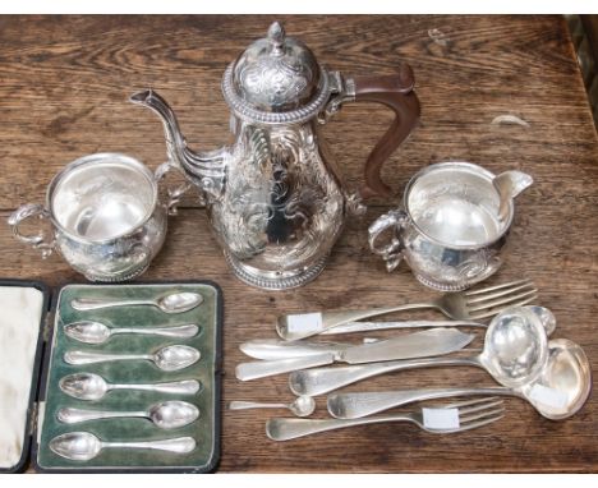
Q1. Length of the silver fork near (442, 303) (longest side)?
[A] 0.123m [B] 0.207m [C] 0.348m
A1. [B]

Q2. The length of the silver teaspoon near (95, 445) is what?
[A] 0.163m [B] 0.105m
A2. [B]

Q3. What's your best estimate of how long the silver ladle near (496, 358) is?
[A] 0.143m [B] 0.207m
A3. [B]

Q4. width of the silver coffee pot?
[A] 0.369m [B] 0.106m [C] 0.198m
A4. [C]

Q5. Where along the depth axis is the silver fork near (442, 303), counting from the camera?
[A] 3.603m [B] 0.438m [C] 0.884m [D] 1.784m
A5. [C]

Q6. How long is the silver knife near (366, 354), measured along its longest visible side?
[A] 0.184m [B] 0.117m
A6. [A]

